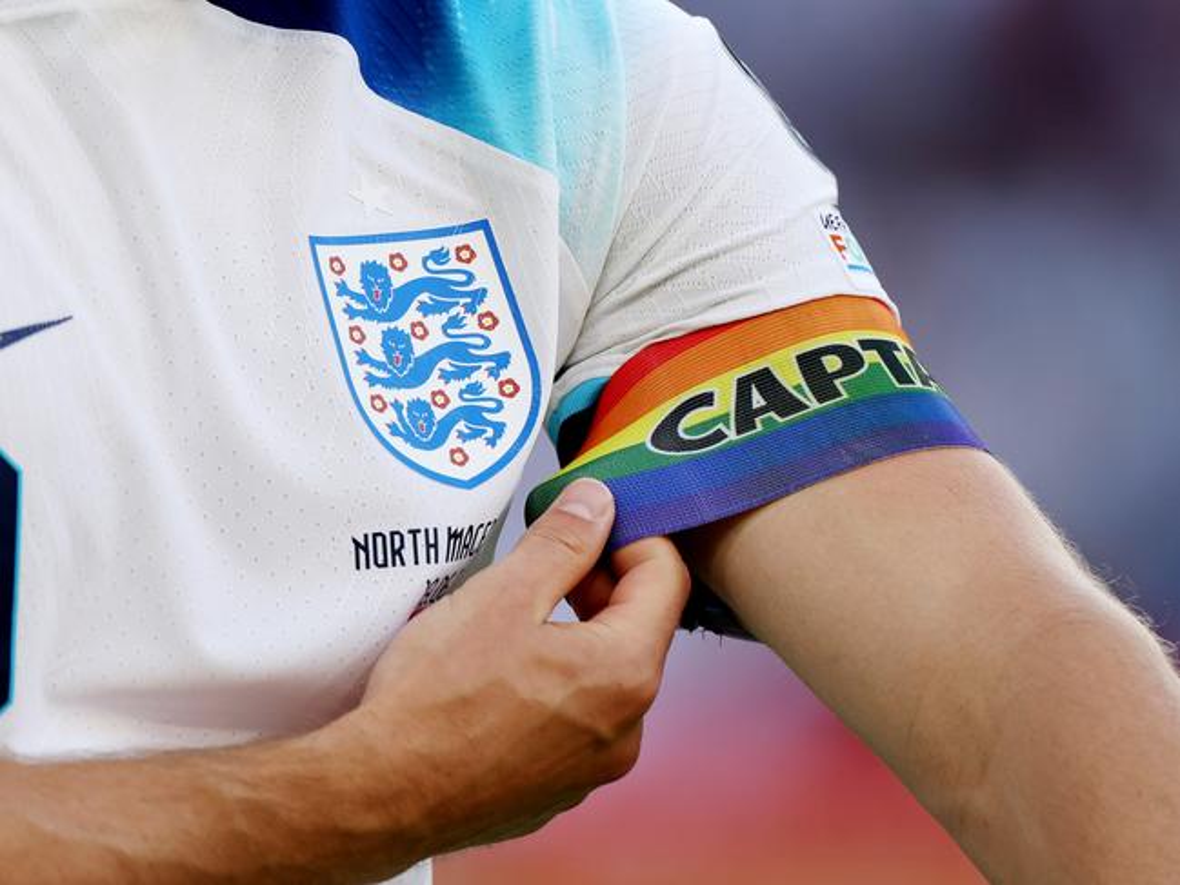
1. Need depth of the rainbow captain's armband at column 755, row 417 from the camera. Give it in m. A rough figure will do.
0.84 meters
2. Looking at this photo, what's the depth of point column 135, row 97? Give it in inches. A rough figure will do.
32 inches
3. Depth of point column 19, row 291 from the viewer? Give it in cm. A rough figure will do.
76 centimeters
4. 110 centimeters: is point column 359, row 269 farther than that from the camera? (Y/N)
N
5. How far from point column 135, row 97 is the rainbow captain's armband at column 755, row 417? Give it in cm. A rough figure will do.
23 centimeters
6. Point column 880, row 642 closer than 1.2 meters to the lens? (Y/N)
Y
